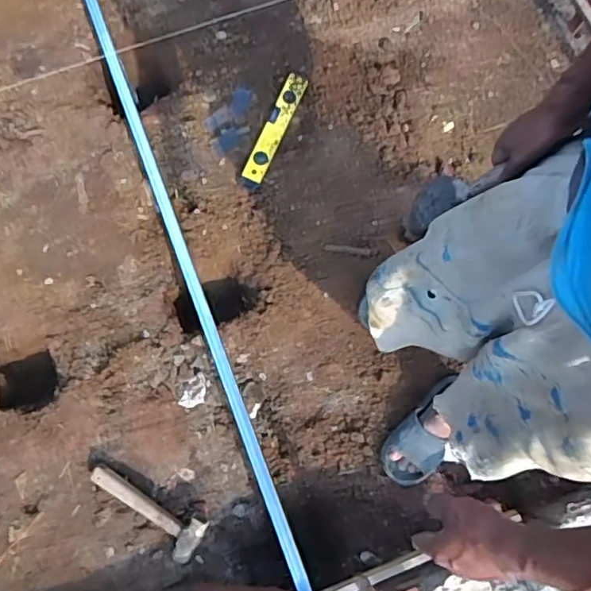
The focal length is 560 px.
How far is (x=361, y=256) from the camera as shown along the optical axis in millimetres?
1271

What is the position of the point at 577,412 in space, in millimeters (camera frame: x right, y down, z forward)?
(279, 116, 549)

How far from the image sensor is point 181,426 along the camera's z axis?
119.7 centimetres

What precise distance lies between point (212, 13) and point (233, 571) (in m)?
1.287

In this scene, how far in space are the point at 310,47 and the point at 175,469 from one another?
1.038 m

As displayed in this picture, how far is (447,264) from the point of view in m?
0.674

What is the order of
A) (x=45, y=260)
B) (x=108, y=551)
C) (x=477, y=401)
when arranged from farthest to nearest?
(x=45, y=260) → (x=108, y=551) → (x=477, y=401)

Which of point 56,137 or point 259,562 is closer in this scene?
point 259,562

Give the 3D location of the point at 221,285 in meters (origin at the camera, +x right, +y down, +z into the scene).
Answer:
(-0.181, -0.024, 1.366)

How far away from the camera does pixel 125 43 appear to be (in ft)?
4.535

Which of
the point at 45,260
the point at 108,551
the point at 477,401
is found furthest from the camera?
the point at 45,260

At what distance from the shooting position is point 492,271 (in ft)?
1.998

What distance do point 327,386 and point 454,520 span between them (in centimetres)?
70.7

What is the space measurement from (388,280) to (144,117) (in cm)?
85.1

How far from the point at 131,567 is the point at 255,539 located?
255 mm

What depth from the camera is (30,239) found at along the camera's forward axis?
1.290 metres

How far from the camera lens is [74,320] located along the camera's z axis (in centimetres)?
125.2

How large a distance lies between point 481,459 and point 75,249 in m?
0.989

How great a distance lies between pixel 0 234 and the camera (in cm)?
128.1

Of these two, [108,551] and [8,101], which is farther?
[8,101]

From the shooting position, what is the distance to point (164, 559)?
111.7cm

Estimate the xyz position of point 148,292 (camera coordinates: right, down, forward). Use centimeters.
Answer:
(-33.1, -0.6, 126.6)

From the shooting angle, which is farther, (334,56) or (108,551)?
(334,56)
